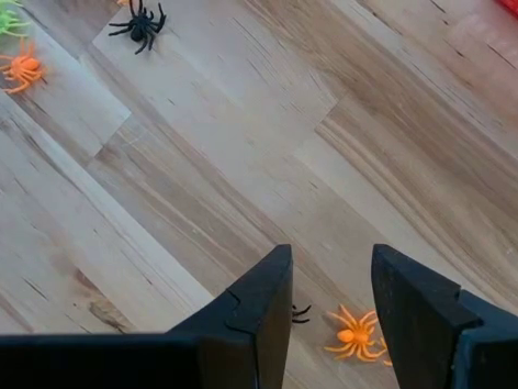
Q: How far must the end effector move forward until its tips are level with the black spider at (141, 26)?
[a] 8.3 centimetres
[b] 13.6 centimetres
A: b
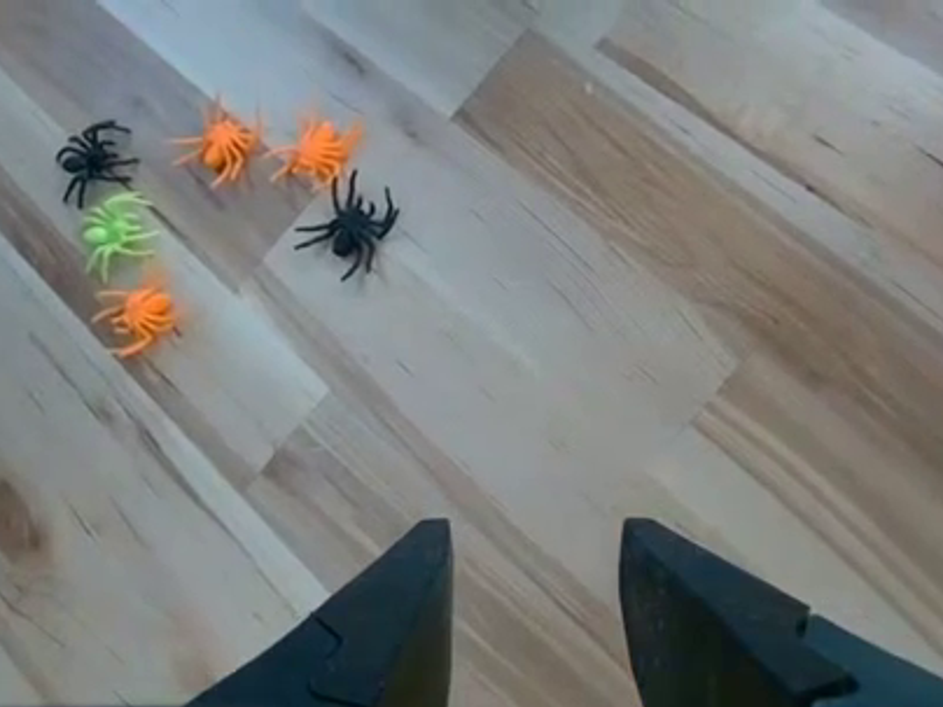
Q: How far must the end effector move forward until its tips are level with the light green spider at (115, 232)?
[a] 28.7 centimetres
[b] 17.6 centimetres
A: b
